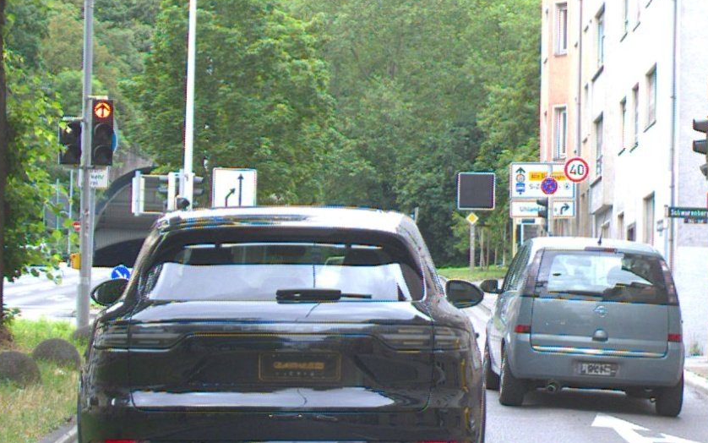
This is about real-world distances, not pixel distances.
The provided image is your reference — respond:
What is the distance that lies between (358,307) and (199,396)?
32.4 inches

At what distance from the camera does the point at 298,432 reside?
13085 mm

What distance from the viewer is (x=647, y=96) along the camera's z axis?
226ft

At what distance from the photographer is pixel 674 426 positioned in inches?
976

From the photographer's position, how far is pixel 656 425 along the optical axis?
24.5 metres

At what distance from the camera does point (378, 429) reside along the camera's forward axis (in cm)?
1311

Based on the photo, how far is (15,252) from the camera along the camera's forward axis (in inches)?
1186

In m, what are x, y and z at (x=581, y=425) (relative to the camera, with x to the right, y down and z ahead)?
(1.90, 1.68, 24.05)

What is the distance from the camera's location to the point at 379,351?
13045 mm

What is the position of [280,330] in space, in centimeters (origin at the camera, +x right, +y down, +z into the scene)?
(-34, 49, 1317)

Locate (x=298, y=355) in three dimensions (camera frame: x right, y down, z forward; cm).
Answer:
(-25, 61, 1314)

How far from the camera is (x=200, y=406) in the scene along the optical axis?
1307 centimetres

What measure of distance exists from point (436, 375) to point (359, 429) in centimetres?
43

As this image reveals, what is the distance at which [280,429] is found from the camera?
1310 centimetres
